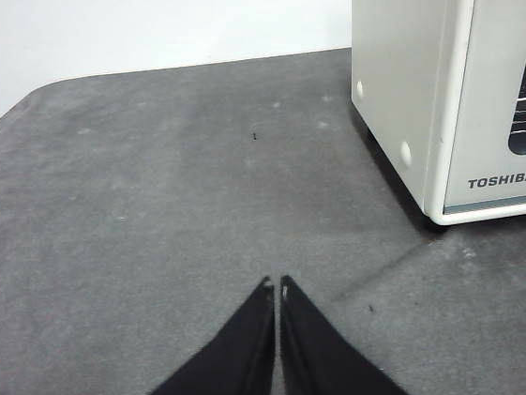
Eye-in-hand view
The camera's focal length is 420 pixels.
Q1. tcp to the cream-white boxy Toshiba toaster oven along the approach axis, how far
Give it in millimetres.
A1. 102

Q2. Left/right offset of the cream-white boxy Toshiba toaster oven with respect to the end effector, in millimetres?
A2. 88 right

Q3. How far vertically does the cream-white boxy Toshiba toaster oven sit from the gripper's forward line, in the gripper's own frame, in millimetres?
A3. 64 up

